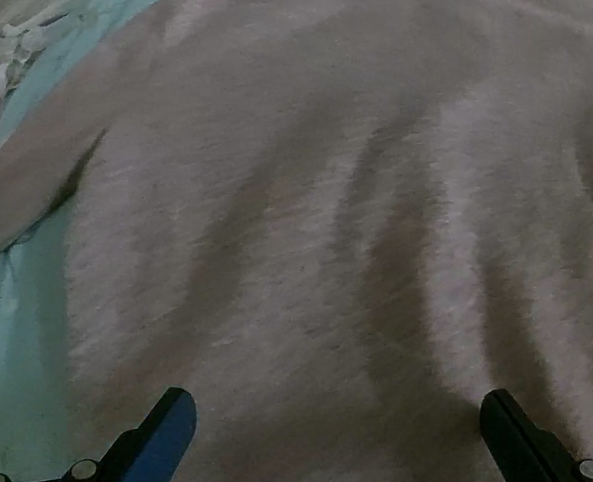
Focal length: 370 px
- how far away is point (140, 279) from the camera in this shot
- 6.0 in
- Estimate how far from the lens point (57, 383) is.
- 6.5 in
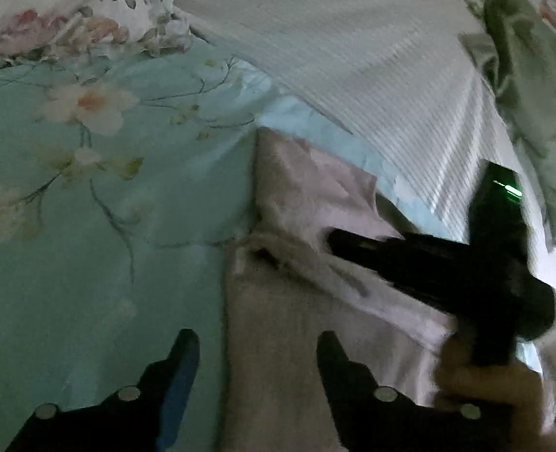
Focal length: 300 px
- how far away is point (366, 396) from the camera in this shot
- 2.8 in
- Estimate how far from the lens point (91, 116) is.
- 8.9 in
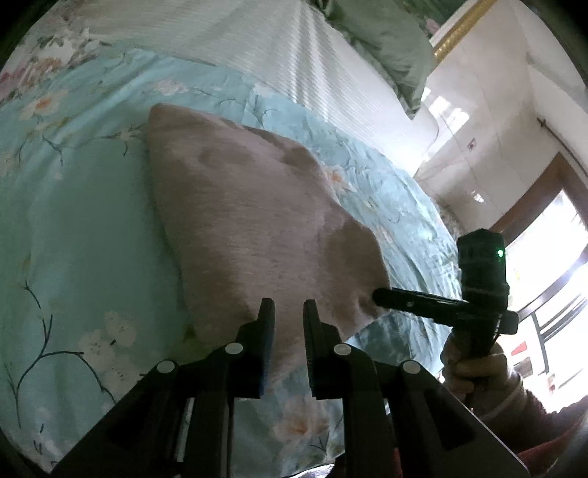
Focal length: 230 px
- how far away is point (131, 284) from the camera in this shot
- 5.5 in
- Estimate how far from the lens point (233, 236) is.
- 6.4 in
